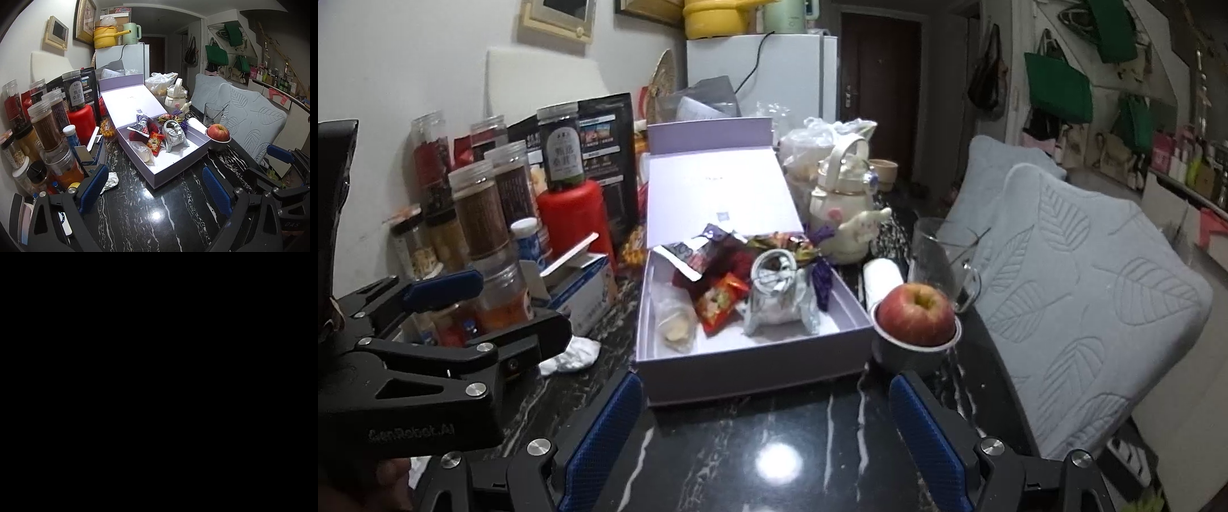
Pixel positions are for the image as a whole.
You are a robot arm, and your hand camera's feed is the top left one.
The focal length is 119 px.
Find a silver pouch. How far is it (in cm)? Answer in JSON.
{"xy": [174, 136], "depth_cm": 35.8}
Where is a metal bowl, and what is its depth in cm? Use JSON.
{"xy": [218, 146], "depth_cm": 34.6}
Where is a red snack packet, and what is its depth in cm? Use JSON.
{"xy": [155, 142], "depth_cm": 36.7}
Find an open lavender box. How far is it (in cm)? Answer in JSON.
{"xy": [174, 166], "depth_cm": 27.3}
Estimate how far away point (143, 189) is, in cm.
26.6
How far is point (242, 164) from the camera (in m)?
0.316
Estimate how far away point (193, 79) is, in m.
2.186
